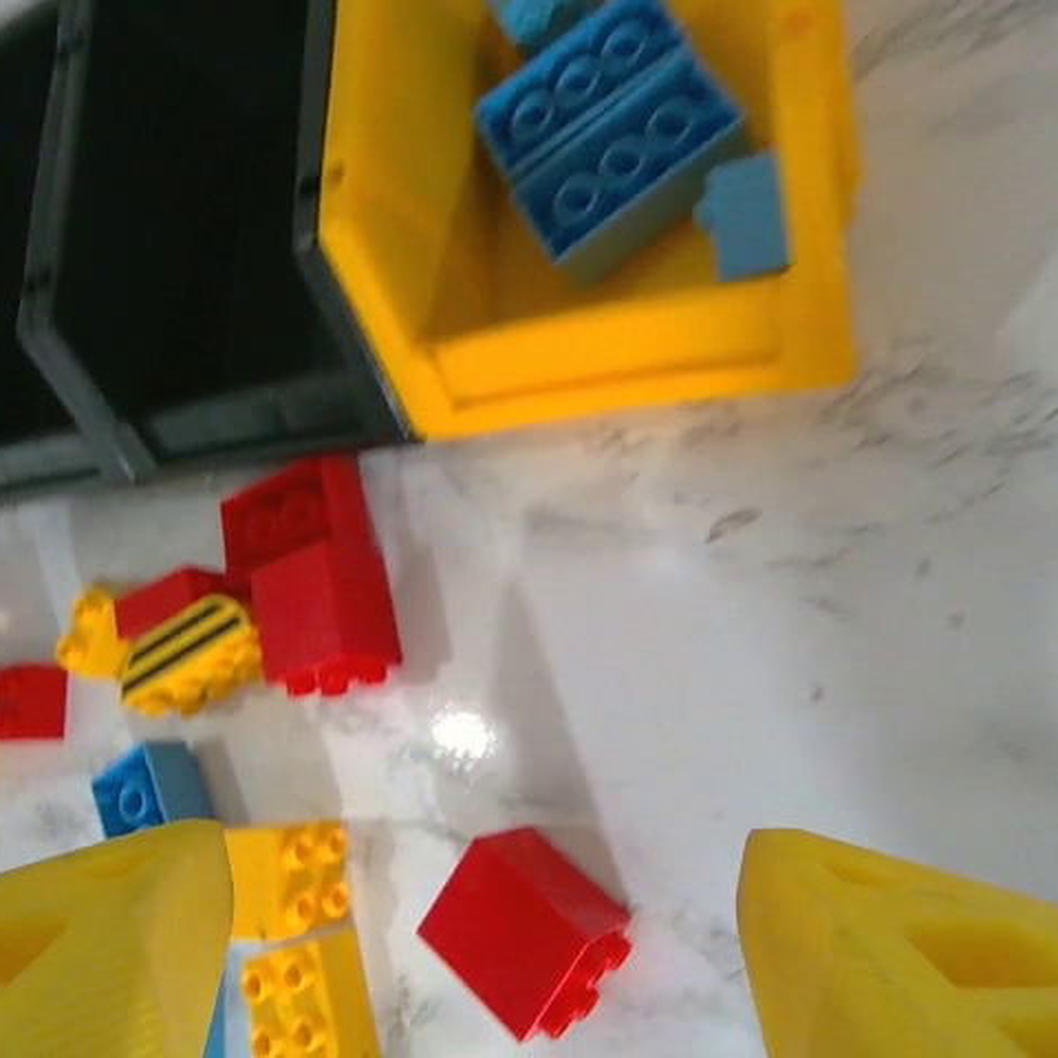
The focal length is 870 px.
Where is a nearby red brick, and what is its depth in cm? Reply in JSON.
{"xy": [525, 937], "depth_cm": 21.1}
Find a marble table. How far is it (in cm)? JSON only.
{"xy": [966, 598], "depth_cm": 20.5}
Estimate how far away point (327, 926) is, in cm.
26.5
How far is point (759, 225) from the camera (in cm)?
21.2
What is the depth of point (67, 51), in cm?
30.5
